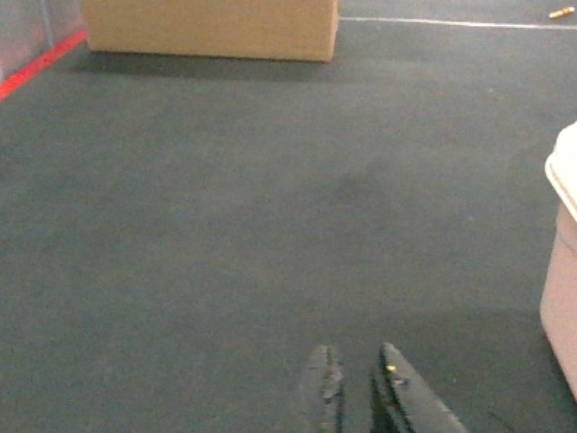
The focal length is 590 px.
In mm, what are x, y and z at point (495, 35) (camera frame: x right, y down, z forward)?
(448, -393, 1275)

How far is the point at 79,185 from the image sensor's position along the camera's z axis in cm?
67.3

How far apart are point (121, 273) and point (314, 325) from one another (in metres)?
0.183

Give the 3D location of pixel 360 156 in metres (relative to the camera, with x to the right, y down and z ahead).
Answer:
(0.089, -0.075, 0.741)

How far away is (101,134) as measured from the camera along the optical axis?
0.798 m

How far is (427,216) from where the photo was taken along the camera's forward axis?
613 mm

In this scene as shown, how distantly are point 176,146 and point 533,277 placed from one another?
18.18 inches

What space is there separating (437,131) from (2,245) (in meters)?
0.559

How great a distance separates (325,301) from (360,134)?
1.202 feet

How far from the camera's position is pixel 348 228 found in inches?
23.30

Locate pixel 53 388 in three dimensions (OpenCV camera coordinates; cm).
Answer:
(-16.4, 12.0, 41.0)

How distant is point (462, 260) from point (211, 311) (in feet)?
0.774

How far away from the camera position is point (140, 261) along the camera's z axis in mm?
542

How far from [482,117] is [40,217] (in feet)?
2.014

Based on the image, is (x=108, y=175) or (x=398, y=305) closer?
(x=398, y=305)

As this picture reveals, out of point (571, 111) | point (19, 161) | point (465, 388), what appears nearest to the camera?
point (465, 388)

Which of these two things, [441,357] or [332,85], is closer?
[441,357]

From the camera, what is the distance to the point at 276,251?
55.7 cm

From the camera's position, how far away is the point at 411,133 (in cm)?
80.9

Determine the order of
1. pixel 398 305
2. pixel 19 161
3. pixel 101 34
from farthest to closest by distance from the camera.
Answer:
pixel 101 34 > pixel 19 161 > pixel 398 305

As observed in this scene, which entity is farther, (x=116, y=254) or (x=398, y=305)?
(x=116, y=254)

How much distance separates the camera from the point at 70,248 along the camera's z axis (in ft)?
1.849

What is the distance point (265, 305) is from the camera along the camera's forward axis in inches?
19.17
